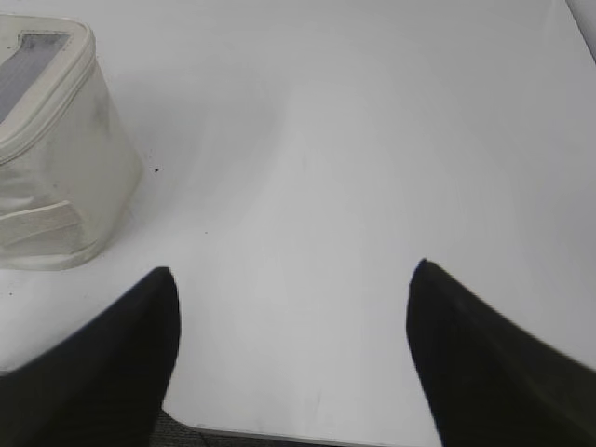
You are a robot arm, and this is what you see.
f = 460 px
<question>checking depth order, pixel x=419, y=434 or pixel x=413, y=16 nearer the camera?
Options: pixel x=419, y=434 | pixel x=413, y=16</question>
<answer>pixel x=419, y=434</answer>
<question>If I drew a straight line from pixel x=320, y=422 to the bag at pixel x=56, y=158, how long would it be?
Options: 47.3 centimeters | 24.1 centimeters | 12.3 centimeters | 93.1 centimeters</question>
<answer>24.1 centimeters</answer>
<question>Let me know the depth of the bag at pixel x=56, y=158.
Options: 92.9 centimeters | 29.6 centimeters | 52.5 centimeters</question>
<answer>29.6 centimeters</answer>
